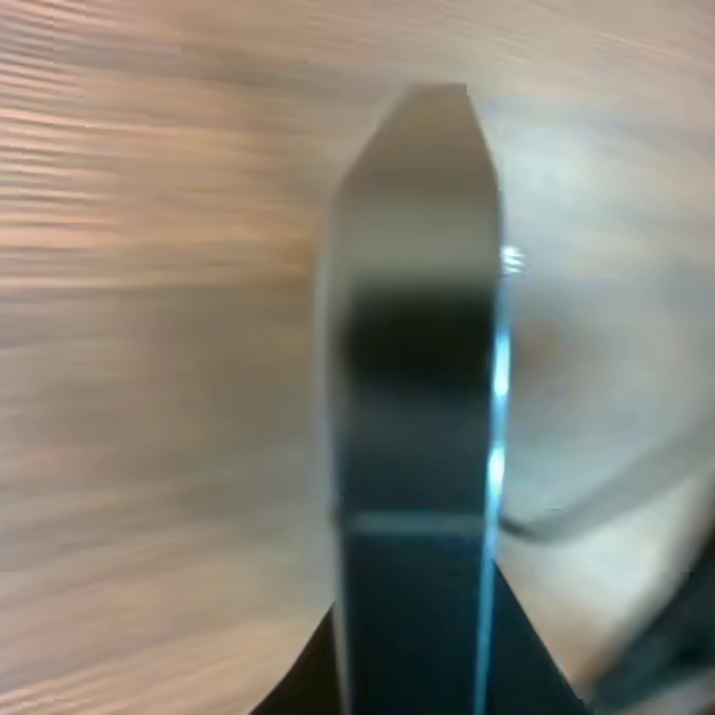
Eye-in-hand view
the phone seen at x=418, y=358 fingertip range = 0.057 metres
